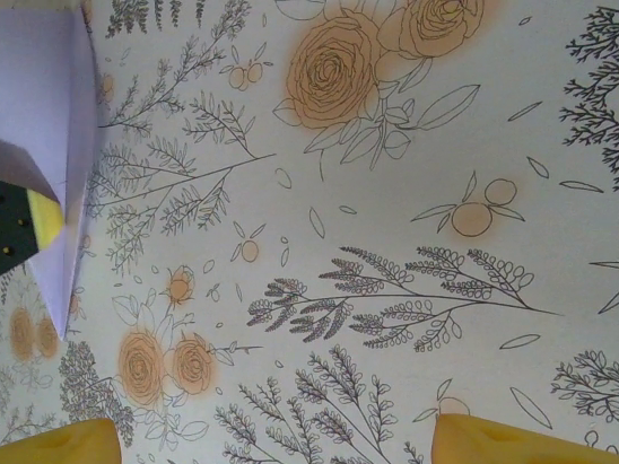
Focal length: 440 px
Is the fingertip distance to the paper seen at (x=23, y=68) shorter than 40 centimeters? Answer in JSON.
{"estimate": true}
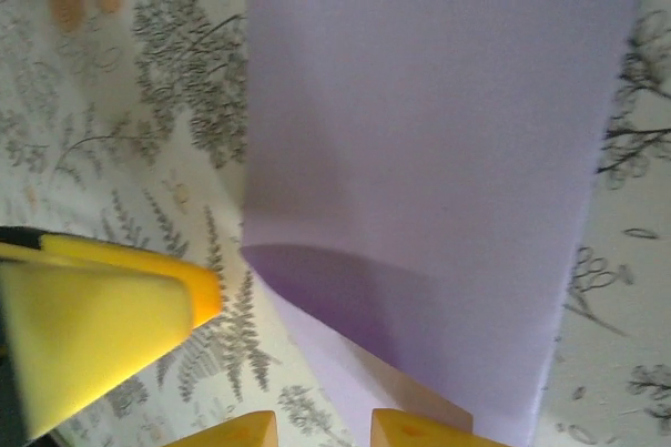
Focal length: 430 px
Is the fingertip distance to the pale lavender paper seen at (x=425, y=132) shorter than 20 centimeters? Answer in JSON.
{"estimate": true}
